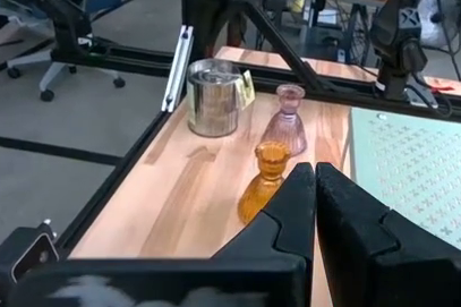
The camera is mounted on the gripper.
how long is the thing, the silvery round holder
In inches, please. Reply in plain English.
It's about 4.5in long.
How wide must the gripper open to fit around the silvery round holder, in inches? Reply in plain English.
Probably around 3.0in.
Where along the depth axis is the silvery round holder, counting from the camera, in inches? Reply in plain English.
Looks like 20.7in.
